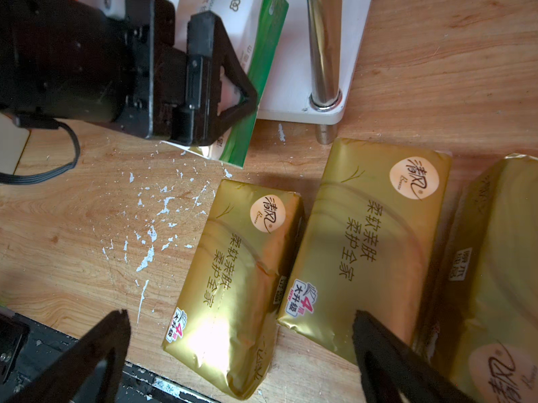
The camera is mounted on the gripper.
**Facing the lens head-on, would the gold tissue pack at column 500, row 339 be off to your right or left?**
Left.

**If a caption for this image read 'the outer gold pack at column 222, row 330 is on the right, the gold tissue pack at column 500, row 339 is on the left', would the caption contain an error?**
Yes.

